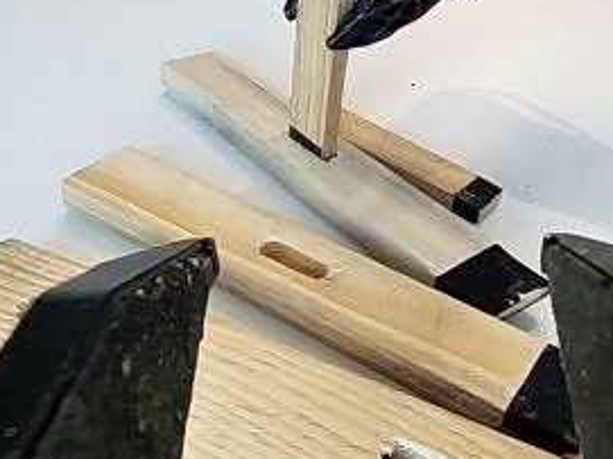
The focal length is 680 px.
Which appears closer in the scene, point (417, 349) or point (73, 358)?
point (73, 358)

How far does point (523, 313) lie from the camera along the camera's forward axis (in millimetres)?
280

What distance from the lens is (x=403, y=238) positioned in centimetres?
29.6

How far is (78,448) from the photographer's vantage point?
0.208 feet

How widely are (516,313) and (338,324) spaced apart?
3.08 inches

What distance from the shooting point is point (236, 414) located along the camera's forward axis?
0.715ft

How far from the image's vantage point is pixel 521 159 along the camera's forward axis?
0.36 m

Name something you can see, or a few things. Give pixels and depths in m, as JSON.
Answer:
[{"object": "light wooden crossbar", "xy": [324, 10], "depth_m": 0.297}]

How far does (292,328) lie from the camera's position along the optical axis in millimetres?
268

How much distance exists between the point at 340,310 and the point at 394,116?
0.16 meters

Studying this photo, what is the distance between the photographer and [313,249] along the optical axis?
0.905ft

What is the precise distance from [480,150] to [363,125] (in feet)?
0.22

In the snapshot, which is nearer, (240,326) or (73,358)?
(73,358)

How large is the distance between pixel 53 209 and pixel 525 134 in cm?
24.9

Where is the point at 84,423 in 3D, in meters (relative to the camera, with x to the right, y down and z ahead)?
(-0.020, 0.018, 0.064)

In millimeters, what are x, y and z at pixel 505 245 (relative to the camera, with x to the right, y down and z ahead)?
(92, 7, 308)

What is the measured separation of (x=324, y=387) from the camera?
227 millimetres
